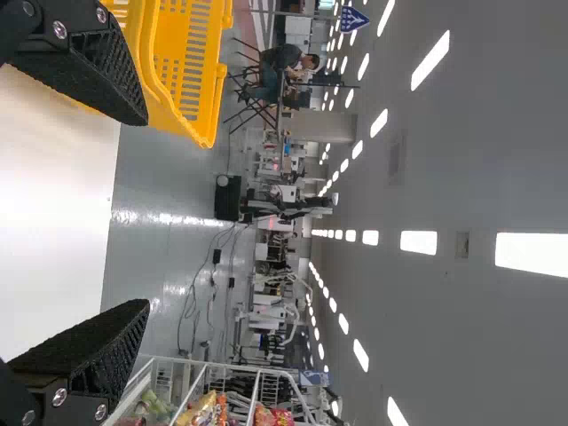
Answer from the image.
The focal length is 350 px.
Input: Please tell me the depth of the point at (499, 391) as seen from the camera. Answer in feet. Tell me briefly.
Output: I'd say 8.8 ft.
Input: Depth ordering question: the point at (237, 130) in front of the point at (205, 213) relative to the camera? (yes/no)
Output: no
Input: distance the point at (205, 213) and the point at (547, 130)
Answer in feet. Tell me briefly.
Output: I'd say 10.9 ft.
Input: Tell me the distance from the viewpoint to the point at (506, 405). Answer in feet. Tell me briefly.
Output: The depth is 8.5 ft.
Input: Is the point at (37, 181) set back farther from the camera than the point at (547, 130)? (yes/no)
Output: no
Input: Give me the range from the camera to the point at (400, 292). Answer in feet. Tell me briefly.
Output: It's about 16.6 ft away.
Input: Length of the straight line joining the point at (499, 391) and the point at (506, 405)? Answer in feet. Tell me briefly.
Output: Roughly 0.4 ft in a straight line.
